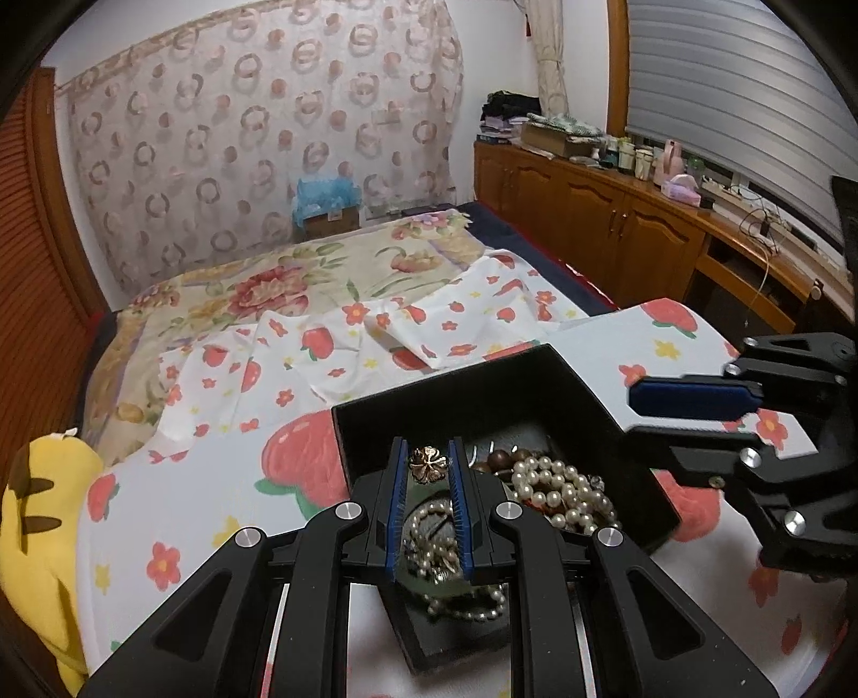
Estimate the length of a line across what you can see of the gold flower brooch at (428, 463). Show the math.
Real size ≈ 1.6 cm
Opposite edges: (428, 446), (428, 484)
Apparent size = 484 − 446 = 38 px
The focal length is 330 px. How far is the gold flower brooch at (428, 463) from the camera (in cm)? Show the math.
Distance = focal length × real size / apparent size = 330 × 1.6 / 38 = 13.9 cm
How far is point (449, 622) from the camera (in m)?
0.13
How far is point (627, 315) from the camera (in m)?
0.30
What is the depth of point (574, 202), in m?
1.31
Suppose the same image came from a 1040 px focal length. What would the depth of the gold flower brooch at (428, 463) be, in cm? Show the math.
Distance = focal length × real size / apparent size = 1040 × 1.6 / 38 = 43.8 cm
